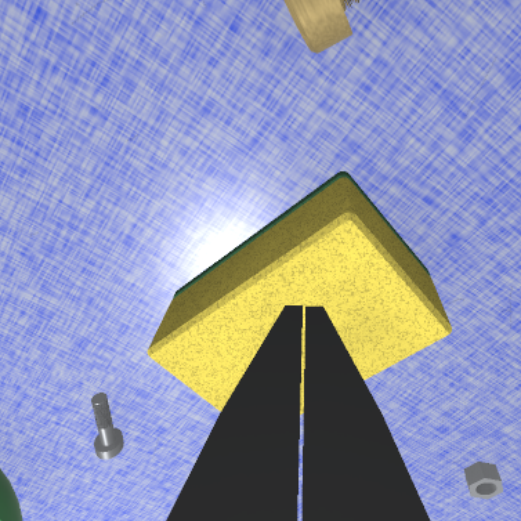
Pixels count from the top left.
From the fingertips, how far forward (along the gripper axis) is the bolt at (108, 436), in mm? 52 mm.
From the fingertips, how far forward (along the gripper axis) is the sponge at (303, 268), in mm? 25 mm.
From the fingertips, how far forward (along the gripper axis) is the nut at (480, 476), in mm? 51 mm.
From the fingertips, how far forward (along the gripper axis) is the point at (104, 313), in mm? 65 mm.
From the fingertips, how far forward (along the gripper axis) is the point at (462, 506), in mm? 58 mm.
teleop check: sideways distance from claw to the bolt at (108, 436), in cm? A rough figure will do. 11 cm left.
